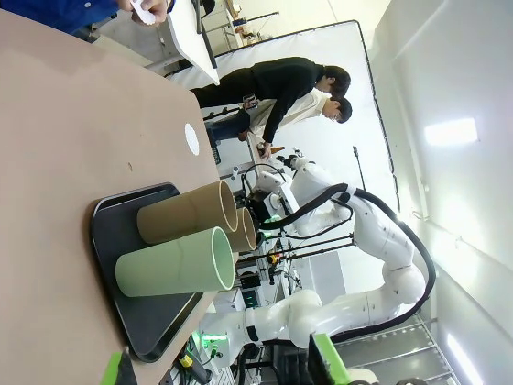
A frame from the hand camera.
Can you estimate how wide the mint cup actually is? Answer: 72 mm
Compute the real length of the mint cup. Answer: 166 mm
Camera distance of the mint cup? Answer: 412 mm
